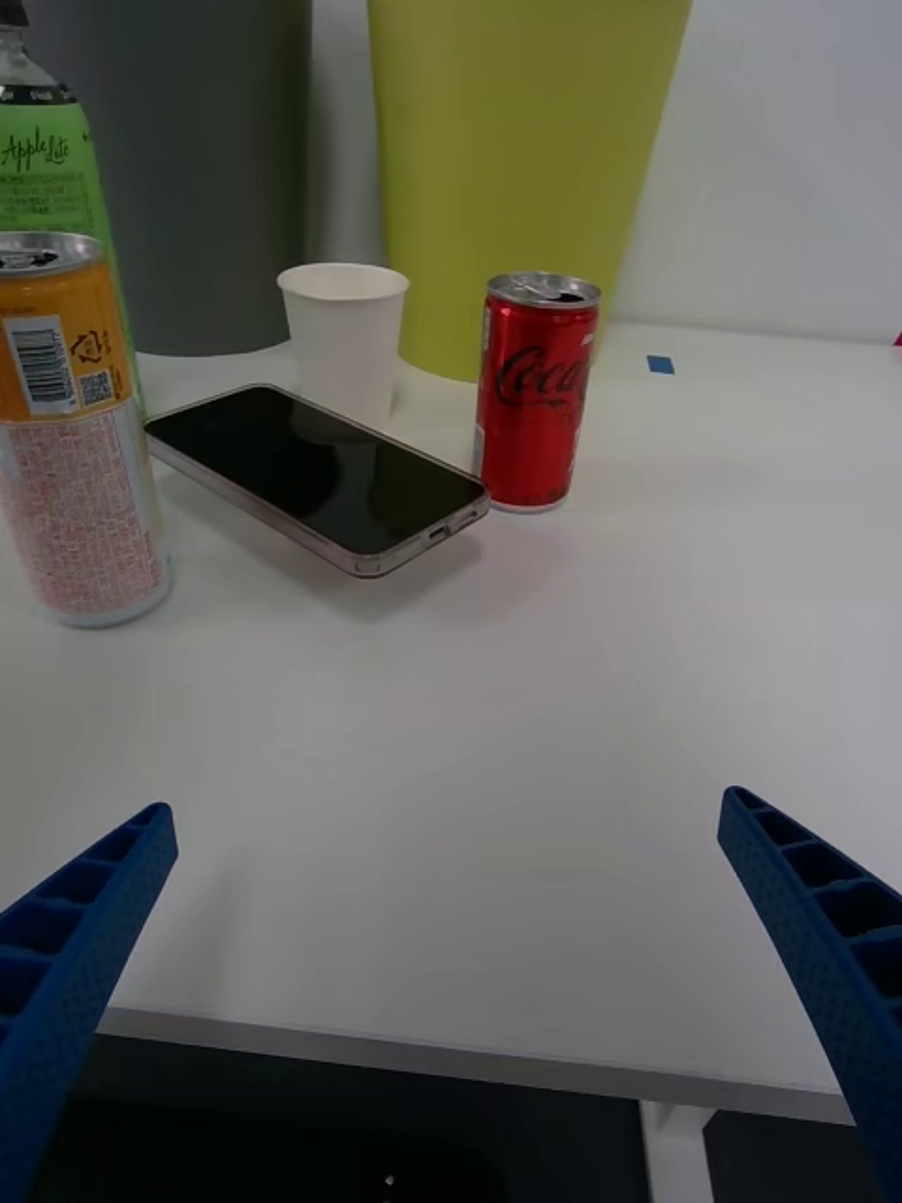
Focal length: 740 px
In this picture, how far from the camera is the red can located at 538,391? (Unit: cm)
About 33.5 centimeters from the camera.

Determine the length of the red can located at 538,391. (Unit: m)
Estimated 0.111 meters.

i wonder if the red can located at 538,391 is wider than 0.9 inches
yes

